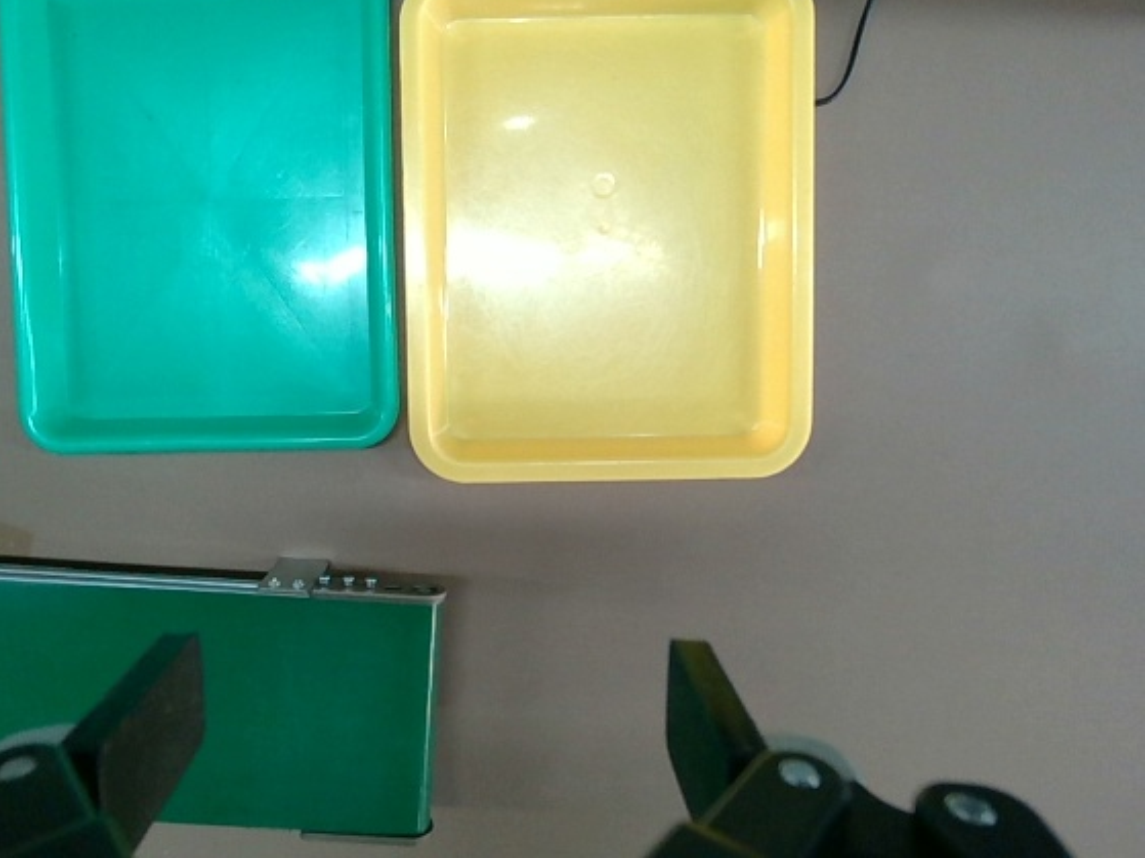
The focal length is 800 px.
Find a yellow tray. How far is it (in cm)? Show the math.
Pixel: (609, 115)
Opposite edges: (405, 223), (812, 217)
Apparent size = √((812 - 405)² + (223 - 217)²) = 407 px
Physical size ≈ 26.4 cm
Depth = focal length · physical size / apparent size = 800 · 26.4 / 407 = 51.9 cm
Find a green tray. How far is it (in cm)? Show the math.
Pixel: (195, 78)
Opposite edges: (11, 195), (392, 187)
Apparent size = √((392 - 11)² + (195 - 187)²) = 381 px
Physical size ≈ 25.2 cm
Depth = focal length · physical size / apparent size = 800 · 25.2 / 381 = 52.9 cm
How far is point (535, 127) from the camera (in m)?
0.534
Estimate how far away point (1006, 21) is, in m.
0.532
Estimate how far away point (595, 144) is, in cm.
53.5
